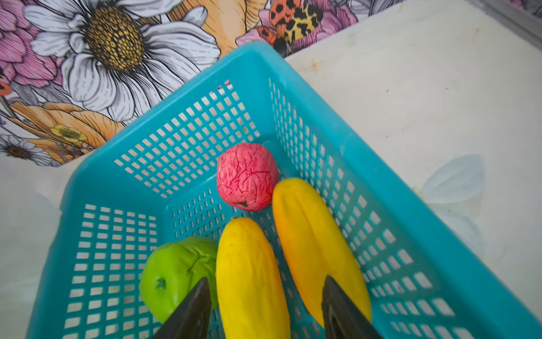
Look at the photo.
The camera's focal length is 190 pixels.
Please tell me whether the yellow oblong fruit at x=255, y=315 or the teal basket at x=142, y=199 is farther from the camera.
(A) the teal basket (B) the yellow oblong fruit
A
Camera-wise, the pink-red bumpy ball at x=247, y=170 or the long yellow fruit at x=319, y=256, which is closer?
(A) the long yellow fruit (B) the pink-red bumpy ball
A
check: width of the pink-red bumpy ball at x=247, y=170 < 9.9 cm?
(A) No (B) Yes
B
